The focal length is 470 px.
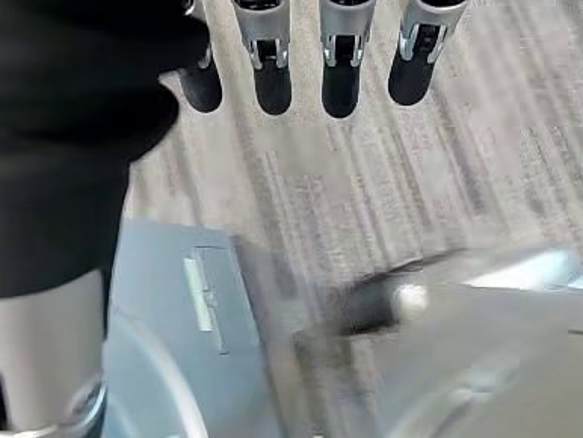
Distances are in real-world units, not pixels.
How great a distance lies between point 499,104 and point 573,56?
0.343ft

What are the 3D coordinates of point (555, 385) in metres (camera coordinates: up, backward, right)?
(-0.076, -0.215, 0.120)

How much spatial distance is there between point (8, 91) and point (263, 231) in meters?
0.67

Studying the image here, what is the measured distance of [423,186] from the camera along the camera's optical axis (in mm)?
645

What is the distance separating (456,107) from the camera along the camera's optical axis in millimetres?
642

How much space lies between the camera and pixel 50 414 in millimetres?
72

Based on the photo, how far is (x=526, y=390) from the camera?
22.2cm

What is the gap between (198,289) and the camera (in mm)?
527

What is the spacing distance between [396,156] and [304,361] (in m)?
0.32

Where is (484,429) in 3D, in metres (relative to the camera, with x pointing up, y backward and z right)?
(-0.099, -0.221, 0.090)

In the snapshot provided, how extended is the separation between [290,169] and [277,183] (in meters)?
0.03

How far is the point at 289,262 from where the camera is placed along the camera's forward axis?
0.70 metres

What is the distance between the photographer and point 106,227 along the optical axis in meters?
0.06

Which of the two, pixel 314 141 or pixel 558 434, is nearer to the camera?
pixel 558 434

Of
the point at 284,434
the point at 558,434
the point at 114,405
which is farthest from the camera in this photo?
the point at 284,434

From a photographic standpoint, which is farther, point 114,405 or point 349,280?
point 349,280

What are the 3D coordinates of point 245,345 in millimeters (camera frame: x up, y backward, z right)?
(-155, -585, -57)

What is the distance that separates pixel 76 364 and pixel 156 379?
0.37m

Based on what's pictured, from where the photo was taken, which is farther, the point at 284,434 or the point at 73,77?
the point at 284,434

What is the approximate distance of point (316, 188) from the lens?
0.70 metres

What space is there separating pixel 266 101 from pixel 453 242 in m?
0.49

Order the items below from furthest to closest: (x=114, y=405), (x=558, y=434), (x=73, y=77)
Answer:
(x=114, y=405) > (x=558, y=434) > (x=73, y=77)

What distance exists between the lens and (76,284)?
6.3 centimetres
